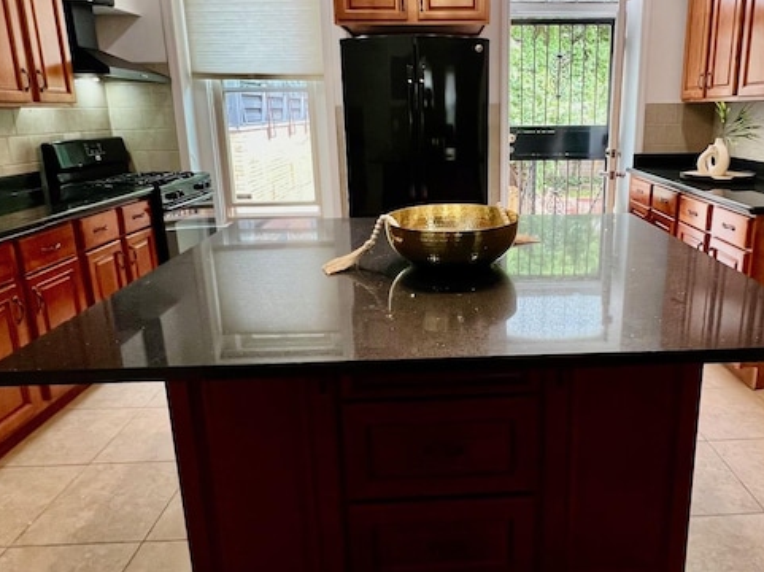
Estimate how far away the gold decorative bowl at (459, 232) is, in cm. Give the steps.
Edge pixels: (385, 235), (517, 235)
Actual size ~ 32.7 cm
Size in pixels = 517 - 385 = 132 px
Focal length ~ 540 px
Distance from the camera = focal length * actual size / size in pixels = 540 * 32.7 / 132 = 133.8 cm
